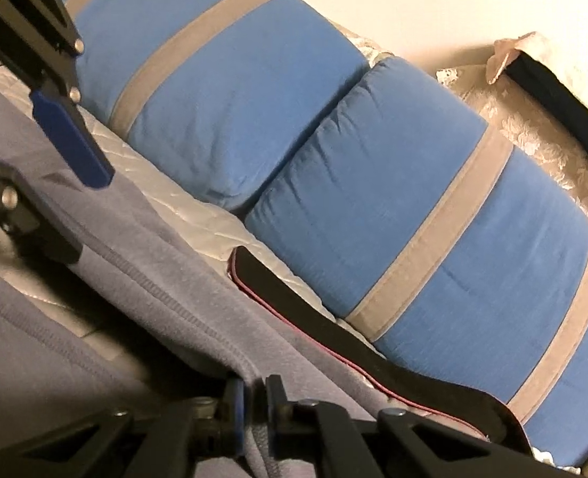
<question>how far past pixel (288, 421) is pixel (531, 75), depth-wise
I need it in metres.</question>
<answer>0.402 meters farther.</answer>
<question>What's the camera's distance to pixel (563, 164)? I need it in metres.</question>
<answer>Around 0.534 meters.</answer>
<question>Pixel (416, 371) from pixel (531, 75), distance? I need it in metres.</question>
<answer>~0.475 meters</answer>
<question>If you measured straight from pixel (456, 91) to pixel (288, 421) with a ruler, what would you get? I need it in metres.</question>
<answer>About 0.614 meters.</answer>
<question>Depth to pixel (416, 371), please. I need it in metres.</question>
<answer>Approximately 0.414 meters.</answer>
<question>Can you see whether pixel (581, 375) or pixel (456, 91) is farther from the camera?</question>
<answer>Pixel (456, 91).</answer>
